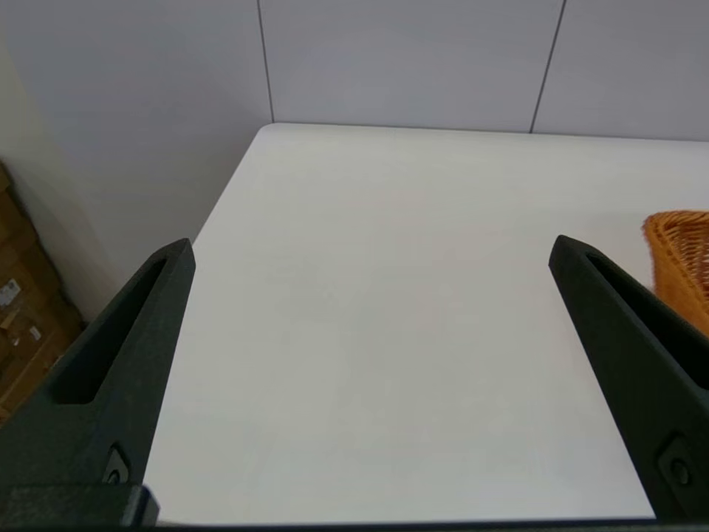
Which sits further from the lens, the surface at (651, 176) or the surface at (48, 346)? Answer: the surface at (48, 346)
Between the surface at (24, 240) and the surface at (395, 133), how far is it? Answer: ~34.5 in
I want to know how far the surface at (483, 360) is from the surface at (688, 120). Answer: ~21.5 in
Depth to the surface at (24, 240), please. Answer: ~41.2 in
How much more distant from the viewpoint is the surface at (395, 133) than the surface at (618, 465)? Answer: ~14.8 in
